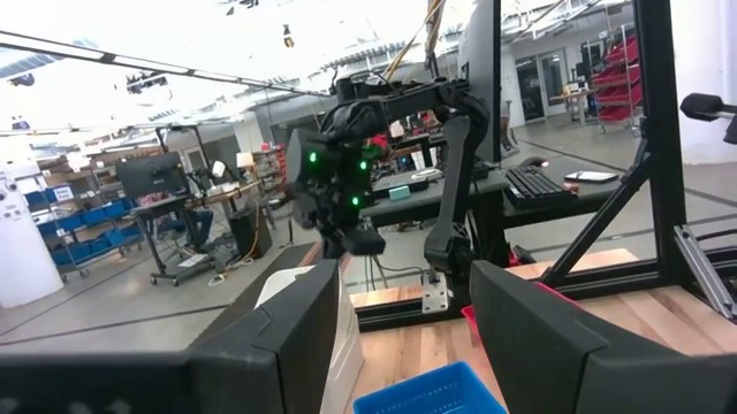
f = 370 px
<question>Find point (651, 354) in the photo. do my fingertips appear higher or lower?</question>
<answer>The fingertips are higher in the photo.</answer>
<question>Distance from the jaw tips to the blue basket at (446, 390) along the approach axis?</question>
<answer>Ignoring sideways offset, the blue basket at (446, 390) is ahead of the fingertips along the approach axis by 26.9 centimetres.</answer>
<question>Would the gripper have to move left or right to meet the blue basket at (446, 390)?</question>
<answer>The lateral correction needed for the blue basket at (446, 390) is to the right.</answer>
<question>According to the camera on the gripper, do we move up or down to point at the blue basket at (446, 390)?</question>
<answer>As shown by the wrist cam, the gripper reaches the blue basket at (446, 390) in aim by moving down.</answer>
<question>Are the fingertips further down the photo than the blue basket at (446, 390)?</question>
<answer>No.</answer>
